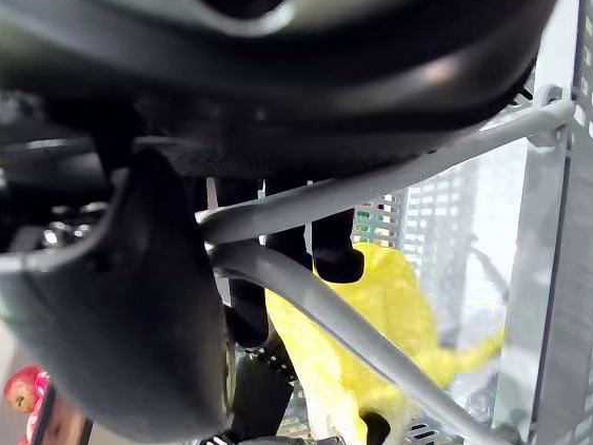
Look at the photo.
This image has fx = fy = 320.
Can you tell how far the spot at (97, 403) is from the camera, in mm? Somewhere near 60mm.
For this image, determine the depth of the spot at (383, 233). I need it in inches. Maybe 15in.
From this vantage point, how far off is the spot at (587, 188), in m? Estimated at 0.15m.
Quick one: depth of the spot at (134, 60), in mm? 41mm from the camera.
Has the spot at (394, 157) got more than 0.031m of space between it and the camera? Yes.
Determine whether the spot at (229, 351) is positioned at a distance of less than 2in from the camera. No.
